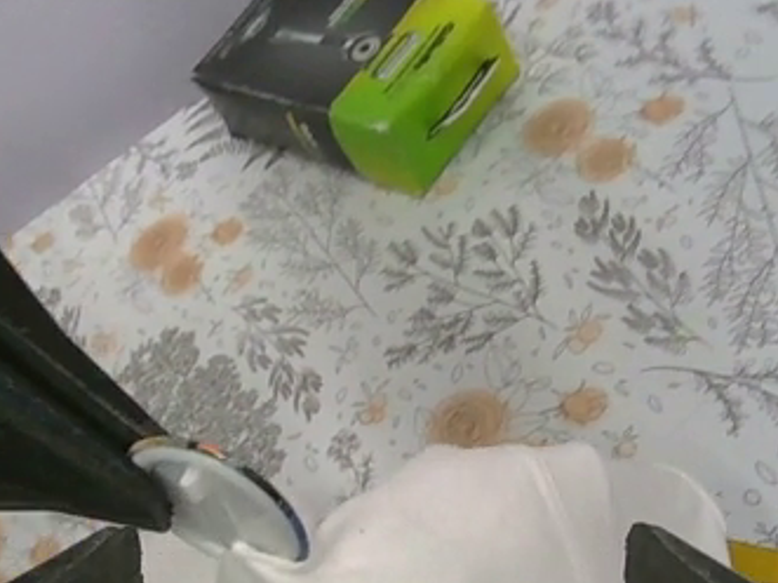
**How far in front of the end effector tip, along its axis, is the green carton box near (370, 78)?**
Around 38.4 centimetres forward.

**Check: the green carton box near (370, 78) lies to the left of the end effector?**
Yep.

